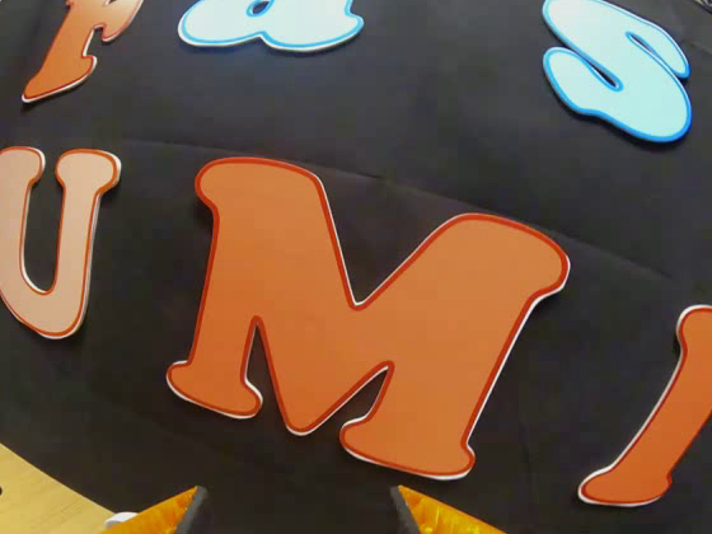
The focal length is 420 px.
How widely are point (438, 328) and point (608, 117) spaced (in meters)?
0.294

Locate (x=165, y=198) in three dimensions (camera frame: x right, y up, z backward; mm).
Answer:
(-190, 84, -378)

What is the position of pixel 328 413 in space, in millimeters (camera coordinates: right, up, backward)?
(-24, -158, -364)

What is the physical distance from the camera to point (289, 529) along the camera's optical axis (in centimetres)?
40.4

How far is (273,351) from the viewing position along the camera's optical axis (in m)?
0.368

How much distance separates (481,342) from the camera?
33.9 cm

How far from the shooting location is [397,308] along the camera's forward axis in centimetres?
34.6

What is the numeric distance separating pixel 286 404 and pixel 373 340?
118 mm

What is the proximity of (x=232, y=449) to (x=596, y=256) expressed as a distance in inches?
17.44

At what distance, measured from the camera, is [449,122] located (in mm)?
337

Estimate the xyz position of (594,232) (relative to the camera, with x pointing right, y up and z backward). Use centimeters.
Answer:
(21.7, 4.3, -32.3)

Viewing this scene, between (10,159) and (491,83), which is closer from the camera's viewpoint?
(491,83)

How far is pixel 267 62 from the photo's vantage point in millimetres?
360

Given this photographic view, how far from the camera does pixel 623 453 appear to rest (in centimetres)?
33.3

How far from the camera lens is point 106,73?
0.393 m

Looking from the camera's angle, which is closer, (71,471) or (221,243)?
(221,243)

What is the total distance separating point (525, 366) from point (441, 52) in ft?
1.117

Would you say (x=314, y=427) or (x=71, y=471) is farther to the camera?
(x=71, y=471)

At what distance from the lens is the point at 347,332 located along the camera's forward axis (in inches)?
13.95

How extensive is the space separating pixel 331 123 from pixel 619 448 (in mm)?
478

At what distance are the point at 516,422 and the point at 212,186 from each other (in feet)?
1.286
